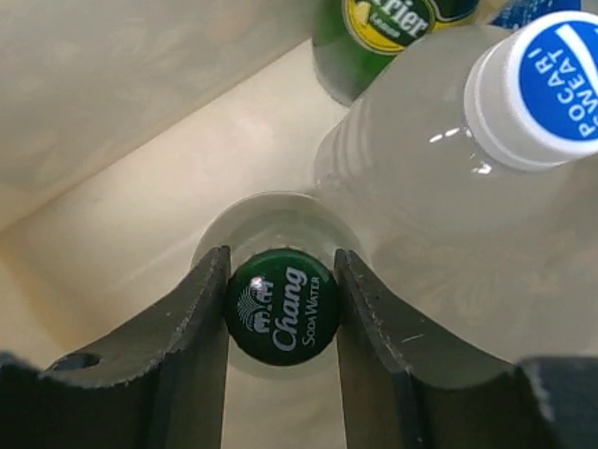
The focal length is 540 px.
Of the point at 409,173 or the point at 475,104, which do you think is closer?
the point at 475,104

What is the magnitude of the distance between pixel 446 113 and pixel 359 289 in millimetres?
53

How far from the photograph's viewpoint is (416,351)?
0.08 meters

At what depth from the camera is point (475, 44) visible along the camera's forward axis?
14.1 cm

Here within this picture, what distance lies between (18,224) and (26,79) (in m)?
0.13

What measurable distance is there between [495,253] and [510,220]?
62mm

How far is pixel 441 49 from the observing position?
0.15m

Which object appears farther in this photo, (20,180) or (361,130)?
(20,180)

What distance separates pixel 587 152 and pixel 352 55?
0.442 feet

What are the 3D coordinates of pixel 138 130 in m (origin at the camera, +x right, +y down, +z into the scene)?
(-0.085, -0.050, 0.284)

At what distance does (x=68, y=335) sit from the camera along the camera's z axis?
285mm

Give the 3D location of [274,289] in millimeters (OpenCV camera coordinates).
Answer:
(-5, 13, 111)

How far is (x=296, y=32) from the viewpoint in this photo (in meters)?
0.29

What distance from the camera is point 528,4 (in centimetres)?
17.4

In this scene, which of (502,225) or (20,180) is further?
(20,180)

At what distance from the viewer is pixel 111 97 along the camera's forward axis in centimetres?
23.6

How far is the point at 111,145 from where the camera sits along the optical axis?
0.28 meters
